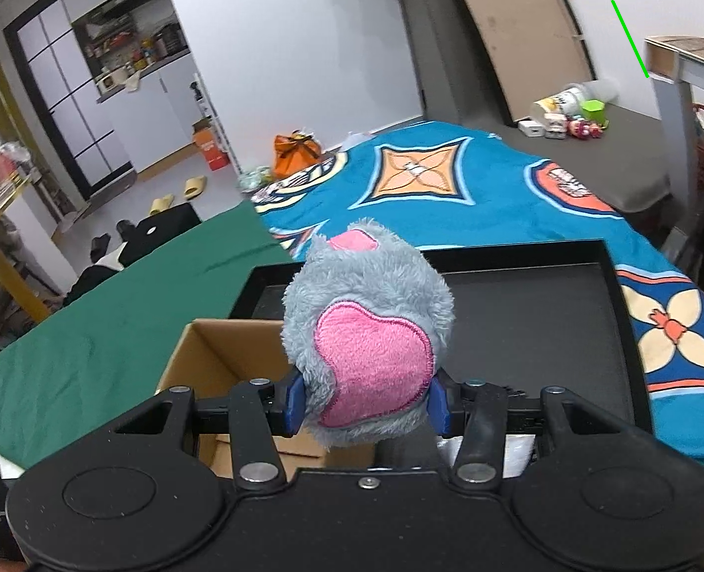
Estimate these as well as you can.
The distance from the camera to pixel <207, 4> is 100.5 cm.
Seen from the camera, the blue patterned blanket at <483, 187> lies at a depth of 47.1 cm.
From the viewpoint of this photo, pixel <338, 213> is 52.9 cm away.
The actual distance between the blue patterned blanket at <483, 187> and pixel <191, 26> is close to 128.2 cm.
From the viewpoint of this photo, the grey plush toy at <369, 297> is 11.7 cm away.
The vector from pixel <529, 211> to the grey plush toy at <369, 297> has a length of 37.6 cm.
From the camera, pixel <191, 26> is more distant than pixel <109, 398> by 63.7 cm.
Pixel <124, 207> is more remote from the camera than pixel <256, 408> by 204.4 cm.
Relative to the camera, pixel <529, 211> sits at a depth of 41.2 cm.
